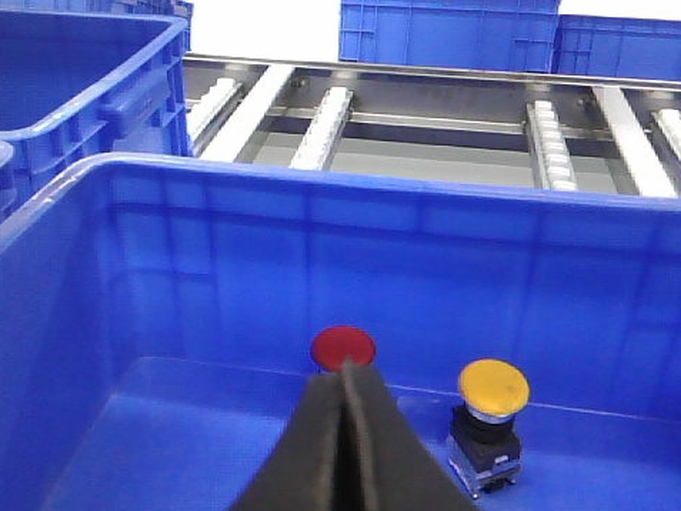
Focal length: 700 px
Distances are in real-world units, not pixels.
Tell me the distance between the spot at (x=560, y=451) and the spot at (x=476, y=508).
around 39.3 centimeters
Depth check: is the spot at (x=560, y=451) in front of the spot at (x=490, y=53) from the camera's point of view? Reply YES or NO.
YES
What's the spatial distance between the spot at (x=296, y=400) and the spot at (x=52, y=144)?
around 23.8 centimeters
distance camera the spot at (x=296, y=400)
around 47.5 centimeters
